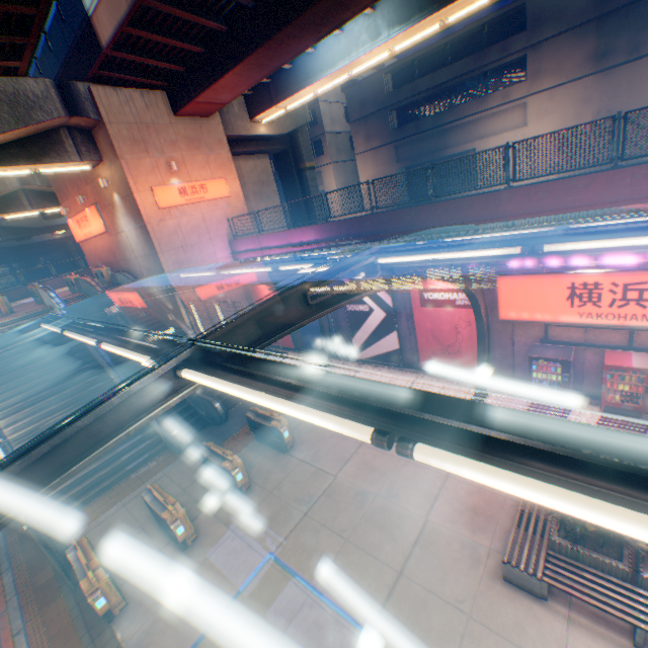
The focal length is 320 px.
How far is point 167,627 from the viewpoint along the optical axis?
291 inches

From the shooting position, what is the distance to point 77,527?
10812 mm

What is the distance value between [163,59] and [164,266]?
30.3ft

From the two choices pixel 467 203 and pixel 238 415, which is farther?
pixel 238 415

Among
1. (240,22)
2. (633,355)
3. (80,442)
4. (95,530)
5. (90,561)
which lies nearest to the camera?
(80,442)

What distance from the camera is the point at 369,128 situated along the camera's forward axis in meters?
32.3

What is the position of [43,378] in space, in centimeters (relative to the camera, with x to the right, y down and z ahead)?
(-1247, 240, 1438)

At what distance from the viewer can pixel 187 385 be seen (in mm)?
3197

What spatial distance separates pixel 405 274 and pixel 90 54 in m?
16.7

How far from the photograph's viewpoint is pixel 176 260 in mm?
17578

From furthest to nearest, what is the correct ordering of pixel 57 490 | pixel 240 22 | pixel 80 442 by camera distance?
pixel 240 22 > pixel 57 490 > pixel 80 442

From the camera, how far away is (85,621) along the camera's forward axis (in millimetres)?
7965

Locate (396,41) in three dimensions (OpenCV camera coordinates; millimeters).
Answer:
(3229, -12624, 14453)

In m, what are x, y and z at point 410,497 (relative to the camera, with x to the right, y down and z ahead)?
(2.41, 4.84, 9.02)

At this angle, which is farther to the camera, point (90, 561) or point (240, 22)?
point (240, 22)

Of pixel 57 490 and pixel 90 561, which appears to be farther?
pixel 57 490

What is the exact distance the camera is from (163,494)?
31.3 feet

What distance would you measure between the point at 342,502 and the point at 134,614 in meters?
5.66

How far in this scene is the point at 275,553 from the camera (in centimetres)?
842

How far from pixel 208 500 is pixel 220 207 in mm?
15630

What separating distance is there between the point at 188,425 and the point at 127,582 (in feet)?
22.4

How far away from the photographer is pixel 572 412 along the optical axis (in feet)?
34.5

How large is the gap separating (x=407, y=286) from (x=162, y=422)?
11.6 meters
